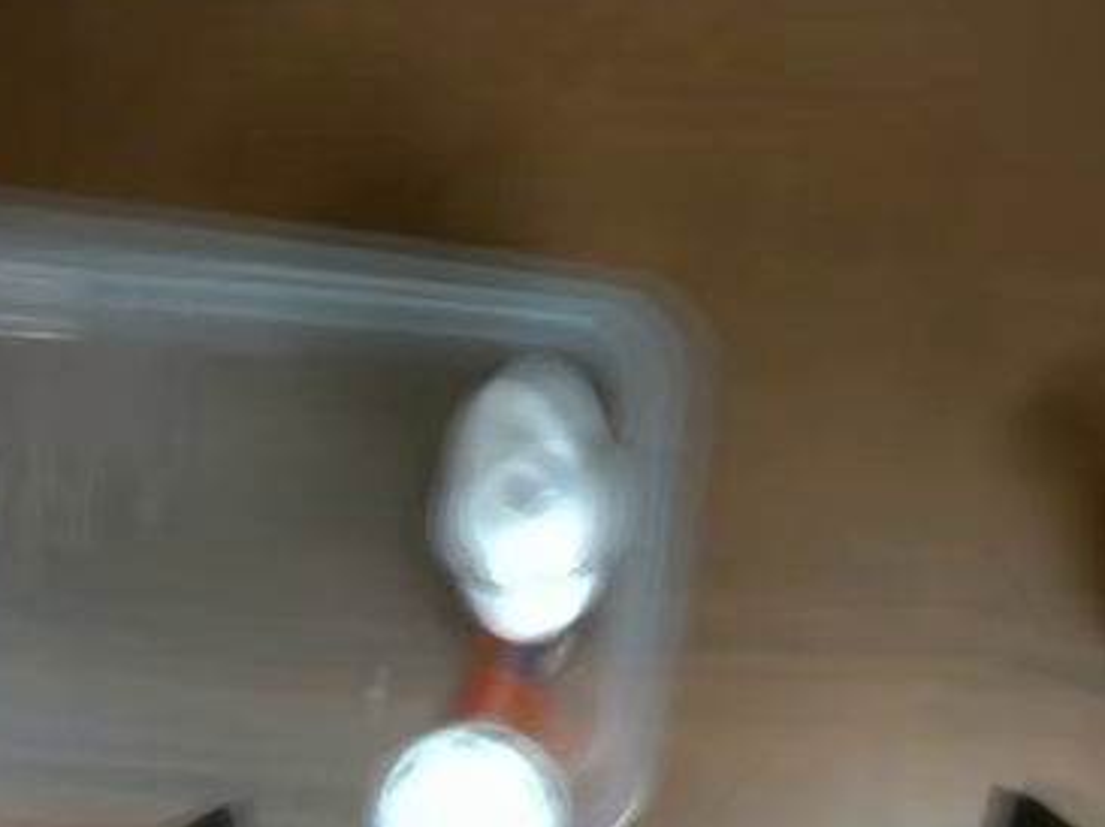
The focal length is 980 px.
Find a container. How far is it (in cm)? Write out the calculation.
Location: (37, 581)
Opposite edges: (119, 815), (170, 219)
Apparent size = √((170 - 119)² + (815 - 219)²) = 598 px
Physical size ≈ 20.0 cm
Depth = focal length × physical size / apparent size = 980 × 20.0 / 598 = 32.8 cm
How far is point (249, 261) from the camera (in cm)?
32.1
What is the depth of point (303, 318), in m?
0.322
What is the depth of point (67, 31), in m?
0.317
